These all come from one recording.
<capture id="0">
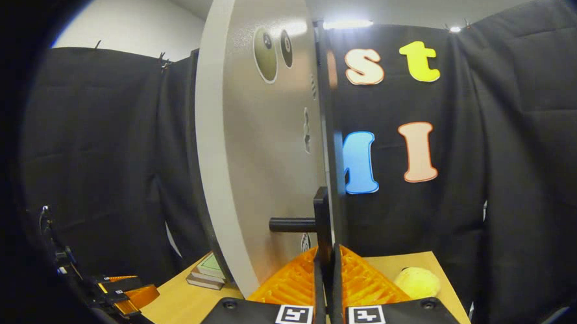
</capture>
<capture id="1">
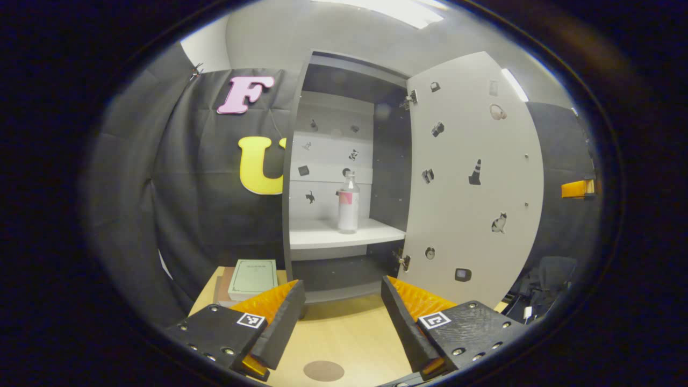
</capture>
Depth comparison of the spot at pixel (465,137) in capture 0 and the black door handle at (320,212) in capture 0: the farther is the spot at pixel (465,137) in capture 0.
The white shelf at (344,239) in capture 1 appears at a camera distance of 456 millimeters.
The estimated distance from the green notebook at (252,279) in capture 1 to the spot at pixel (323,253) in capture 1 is 327 millimeters.
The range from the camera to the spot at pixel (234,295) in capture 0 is 585 millimeters.
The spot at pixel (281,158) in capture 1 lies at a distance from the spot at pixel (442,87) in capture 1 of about 762 millimeters.
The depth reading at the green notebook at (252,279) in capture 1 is 494 millimeters.
